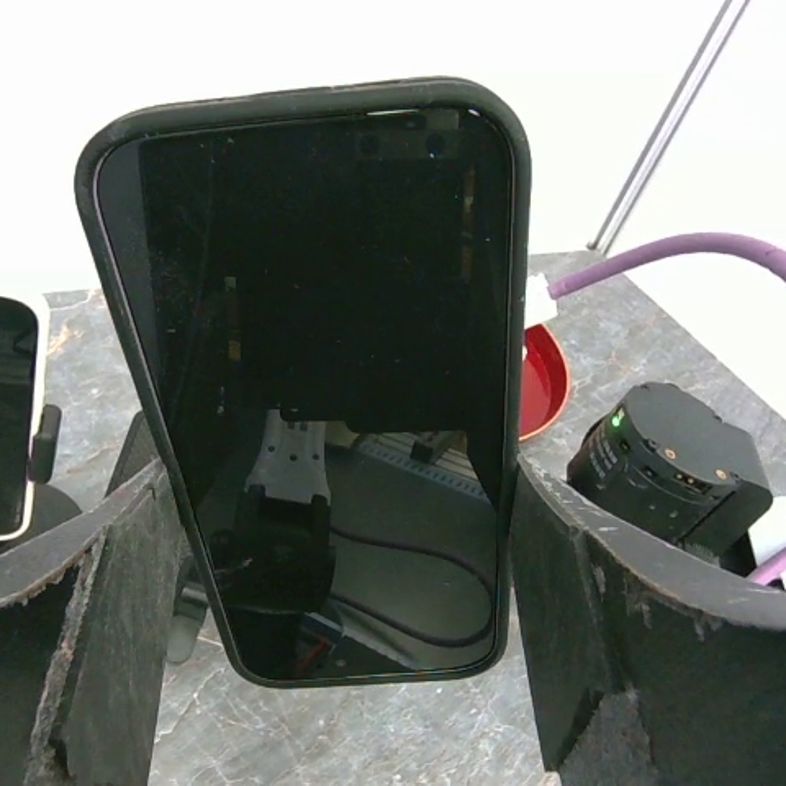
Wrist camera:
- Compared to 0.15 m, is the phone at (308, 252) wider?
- No.
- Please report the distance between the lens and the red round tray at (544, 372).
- 0.712 m.
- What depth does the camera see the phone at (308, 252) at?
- 0.111 m.
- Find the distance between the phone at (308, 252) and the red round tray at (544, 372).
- 0.638 m.
